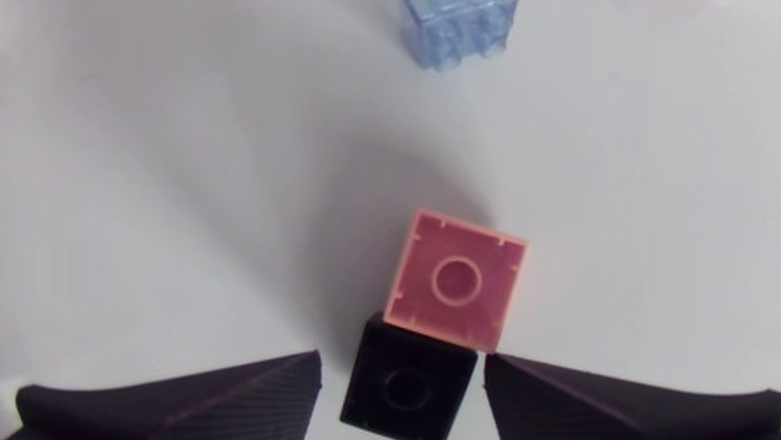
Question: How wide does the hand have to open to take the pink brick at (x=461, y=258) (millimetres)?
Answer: around 31 mm

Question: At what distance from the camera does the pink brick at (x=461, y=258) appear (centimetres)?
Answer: around 10.6 cm

